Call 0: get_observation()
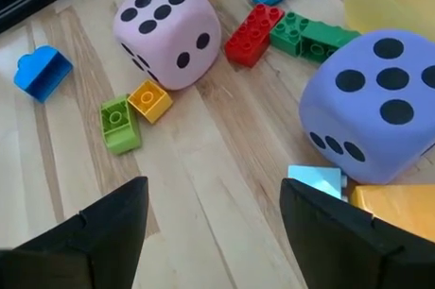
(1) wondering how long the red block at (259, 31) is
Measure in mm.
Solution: Around 69 mm.
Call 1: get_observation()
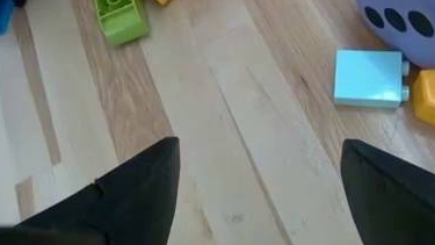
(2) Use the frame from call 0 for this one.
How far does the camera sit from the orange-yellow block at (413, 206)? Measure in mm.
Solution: Around 196 mm.
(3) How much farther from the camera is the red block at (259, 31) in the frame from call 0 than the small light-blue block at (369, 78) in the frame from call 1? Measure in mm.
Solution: 78 mm.
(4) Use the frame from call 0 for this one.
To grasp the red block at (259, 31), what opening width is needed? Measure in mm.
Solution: Around 35 mm.
